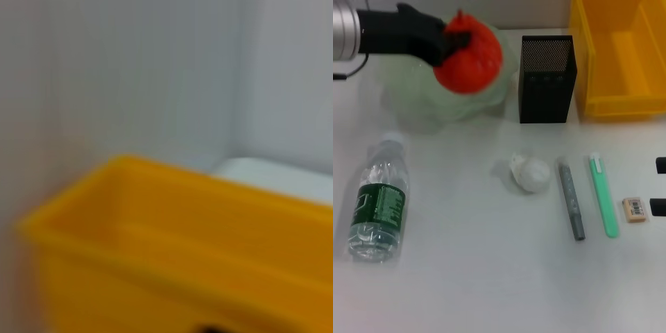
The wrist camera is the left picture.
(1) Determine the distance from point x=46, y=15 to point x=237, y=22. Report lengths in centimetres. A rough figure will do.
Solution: 35 centimetres
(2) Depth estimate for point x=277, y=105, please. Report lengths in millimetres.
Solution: 838 millimetres
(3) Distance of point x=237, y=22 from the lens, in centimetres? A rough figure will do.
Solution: 72 centimetres
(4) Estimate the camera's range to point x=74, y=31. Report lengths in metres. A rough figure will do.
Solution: 0.44 metres
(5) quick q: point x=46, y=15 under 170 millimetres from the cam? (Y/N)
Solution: N
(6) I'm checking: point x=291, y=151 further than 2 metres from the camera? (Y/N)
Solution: N
